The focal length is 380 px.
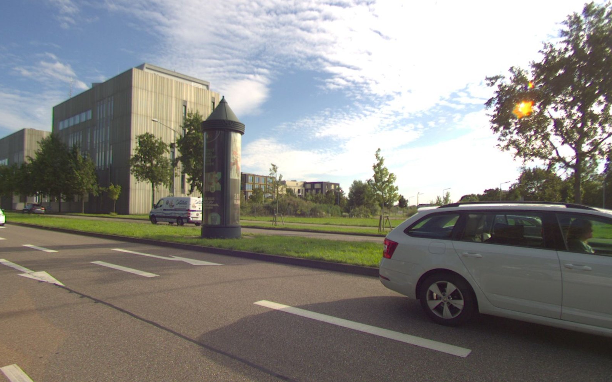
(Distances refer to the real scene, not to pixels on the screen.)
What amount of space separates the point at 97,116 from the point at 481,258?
78662 millimetres

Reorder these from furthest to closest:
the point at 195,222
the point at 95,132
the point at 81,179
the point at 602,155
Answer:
the point at 95,132 > the point at 81,179 > the point at 195,222 > the point at 602,155

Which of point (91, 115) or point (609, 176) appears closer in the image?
point (91, 115)

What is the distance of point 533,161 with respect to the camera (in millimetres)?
22379

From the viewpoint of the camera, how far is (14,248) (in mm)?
12313

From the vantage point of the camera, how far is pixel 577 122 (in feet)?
62.4

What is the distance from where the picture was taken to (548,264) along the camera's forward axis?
4.02 meters

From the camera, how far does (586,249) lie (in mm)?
4049

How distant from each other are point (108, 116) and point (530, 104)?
67277 mm

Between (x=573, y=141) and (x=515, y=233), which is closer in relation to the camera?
(x=515, y=233)

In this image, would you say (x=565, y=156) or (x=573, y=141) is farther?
(x=565, y=156)

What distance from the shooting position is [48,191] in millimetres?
66792

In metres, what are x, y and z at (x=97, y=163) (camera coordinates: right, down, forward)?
(-38.66, -4.98, 69.13)

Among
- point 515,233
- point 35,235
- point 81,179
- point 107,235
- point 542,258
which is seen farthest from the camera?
point 81,179

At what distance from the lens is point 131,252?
11289 millimetres

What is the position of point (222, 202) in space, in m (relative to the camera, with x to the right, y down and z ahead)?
(-3.11, 0.40, 13.98)

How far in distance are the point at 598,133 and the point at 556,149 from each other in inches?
107

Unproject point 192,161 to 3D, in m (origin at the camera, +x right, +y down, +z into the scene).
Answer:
(-10.32, -2.54, 34.20)

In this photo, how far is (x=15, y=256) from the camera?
409 inches

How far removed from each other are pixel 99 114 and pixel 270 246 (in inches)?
2776

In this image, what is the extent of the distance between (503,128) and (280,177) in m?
15.5

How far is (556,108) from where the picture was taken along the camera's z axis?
67.2ft

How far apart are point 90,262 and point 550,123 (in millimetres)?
21915
